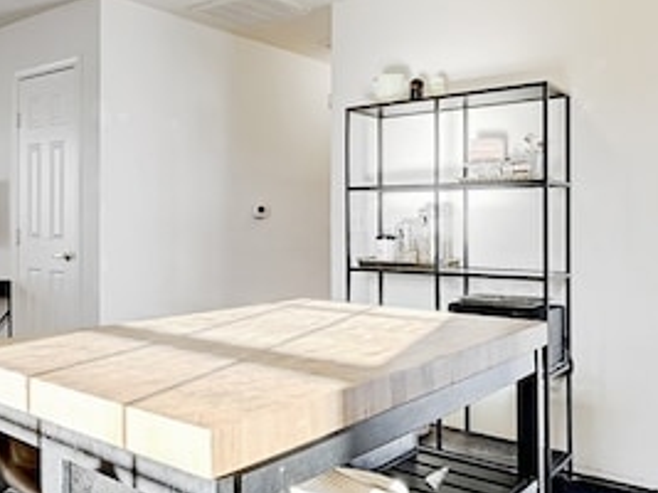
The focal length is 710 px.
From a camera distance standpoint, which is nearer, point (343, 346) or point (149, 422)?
point (149, 422)

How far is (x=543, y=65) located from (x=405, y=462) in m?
2.15

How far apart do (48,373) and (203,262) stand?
351 cm

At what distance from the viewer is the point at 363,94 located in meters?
3.97

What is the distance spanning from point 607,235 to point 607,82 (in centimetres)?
68

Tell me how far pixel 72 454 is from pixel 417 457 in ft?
4.03

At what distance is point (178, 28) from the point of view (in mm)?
4442

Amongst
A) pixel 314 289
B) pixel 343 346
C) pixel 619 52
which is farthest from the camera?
pixel 314 289

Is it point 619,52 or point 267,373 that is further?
point 619,52

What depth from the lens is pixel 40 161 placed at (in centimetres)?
441

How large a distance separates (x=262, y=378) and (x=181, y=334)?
45cm

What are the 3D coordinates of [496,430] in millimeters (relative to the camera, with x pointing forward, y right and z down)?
(3647, 804, 900)

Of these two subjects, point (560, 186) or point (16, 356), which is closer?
point (16, 356)

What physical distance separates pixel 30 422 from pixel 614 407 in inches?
110

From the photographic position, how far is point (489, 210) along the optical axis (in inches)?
142

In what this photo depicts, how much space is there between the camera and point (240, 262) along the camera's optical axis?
16.2ft

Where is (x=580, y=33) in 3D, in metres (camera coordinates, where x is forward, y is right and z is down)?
(3.34, 1.13, -0.98)

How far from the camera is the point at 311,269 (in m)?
5.61

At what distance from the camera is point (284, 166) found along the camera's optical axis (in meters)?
5.32

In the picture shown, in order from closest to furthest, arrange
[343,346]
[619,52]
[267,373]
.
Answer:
[267,373] → [343,346] → [619,52]

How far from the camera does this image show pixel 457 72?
3.68m

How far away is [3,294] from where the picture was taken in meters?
4.66

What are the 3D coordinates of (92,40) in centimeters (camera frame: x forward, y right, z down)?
(401, -141, -122)
